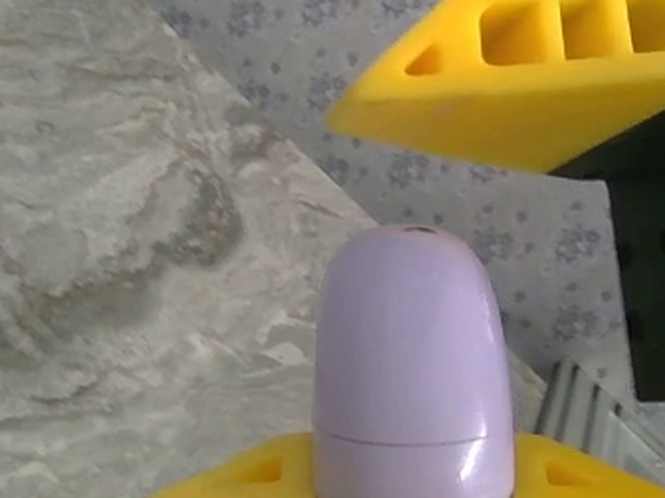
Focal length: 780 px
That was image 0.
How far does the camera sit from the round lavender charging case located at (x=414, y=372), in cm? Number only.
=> 7.5
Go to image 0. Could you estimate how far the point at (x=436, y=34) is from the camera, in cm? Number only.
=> 12.0
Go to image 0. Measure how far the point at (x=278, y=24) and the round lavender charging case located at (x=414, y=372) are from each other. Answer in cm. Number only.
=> 77.6
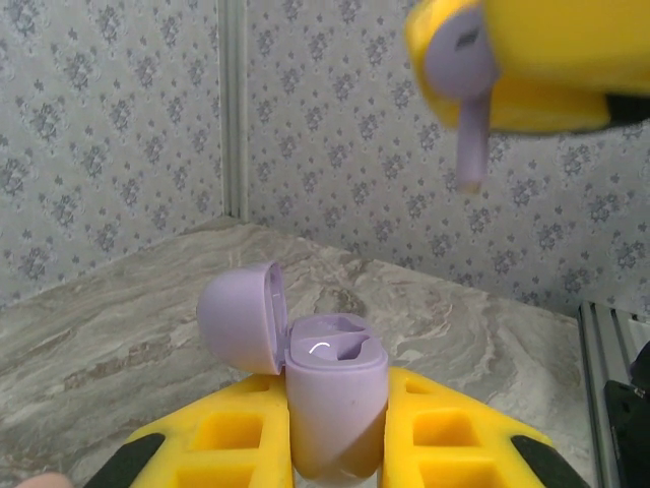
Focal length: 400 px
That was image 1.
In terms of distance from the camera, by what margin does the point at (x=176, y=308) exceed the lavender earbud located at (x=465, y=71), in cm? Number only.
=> 50.0
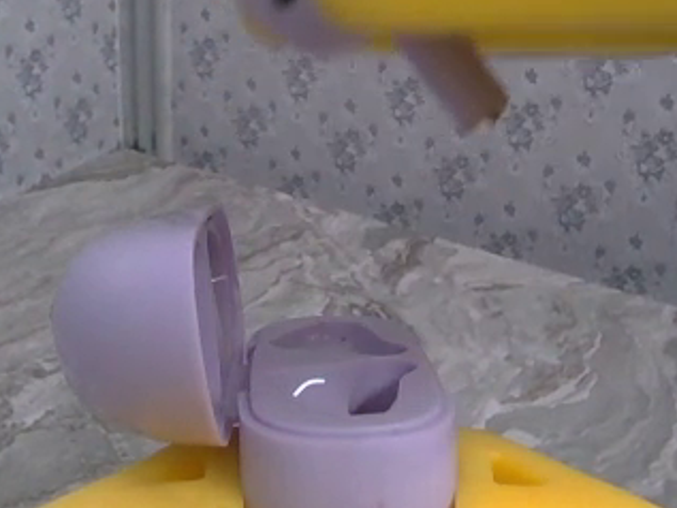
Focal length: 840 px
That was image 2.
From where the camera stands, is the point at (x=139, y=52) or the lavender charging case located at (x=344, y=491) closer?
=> lavender charging case located at (x=344, y=491)
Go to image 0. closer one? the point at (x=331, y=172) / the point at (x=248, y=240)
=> point at (x=248, y=240)
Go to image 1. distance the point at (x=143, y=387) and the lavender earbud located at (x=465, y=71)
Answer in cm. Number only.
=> 46.3
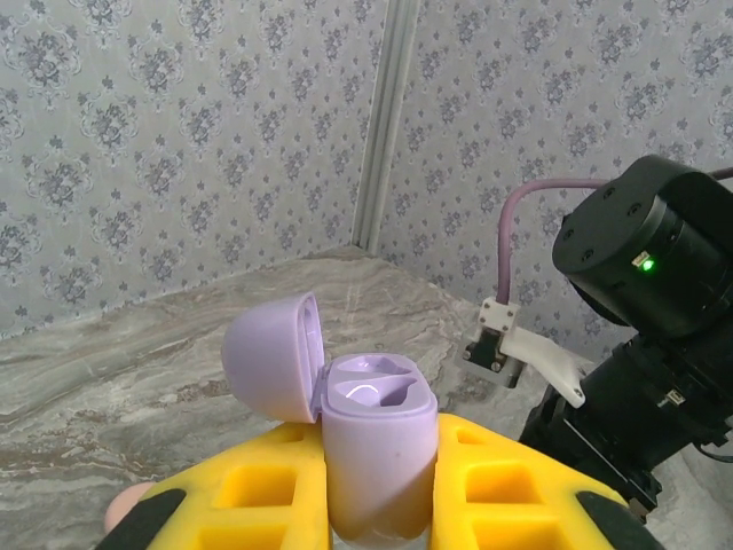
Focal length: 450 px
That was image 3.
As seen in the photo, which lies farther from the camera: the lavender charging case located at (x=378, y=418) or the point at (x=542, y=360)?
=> point at (x=542, y=360)
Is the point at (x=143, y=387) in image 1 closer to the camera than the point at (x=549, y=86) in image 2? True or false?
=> true
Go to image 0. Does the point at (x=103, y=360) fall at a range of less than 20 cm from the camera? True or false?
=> false
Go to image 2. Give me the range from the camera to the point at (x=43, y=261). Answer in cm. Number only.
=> 67.7
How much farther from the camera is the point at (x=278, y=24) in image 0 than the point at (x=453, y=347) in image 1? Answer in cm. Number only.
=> 27.2
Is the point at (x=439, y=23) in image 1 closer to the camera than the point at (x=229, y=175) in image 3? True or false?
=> true
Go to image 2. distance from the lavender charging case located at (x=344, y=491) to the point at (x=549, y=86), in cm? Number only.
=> 71.7
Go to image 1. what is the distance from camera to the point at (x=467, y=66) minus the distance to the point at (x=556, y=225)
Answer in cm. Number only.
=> -59.1
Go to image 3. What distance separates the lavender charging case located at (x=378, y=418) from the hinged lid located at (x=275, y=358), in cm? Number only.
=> 2.1
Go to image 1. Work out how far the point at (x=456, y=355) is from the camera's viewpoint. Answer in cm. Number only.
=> 52.3
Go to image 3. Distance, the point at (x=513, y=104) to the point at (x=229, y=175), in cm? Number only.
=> 47.5
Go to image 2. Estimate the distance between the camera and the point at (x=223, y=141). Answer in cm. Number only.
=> 93.9
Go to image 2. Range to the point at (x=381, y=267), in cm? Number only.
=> 71.3
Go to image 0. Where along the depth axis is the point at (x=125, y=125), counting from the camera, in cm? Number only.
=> 62.3
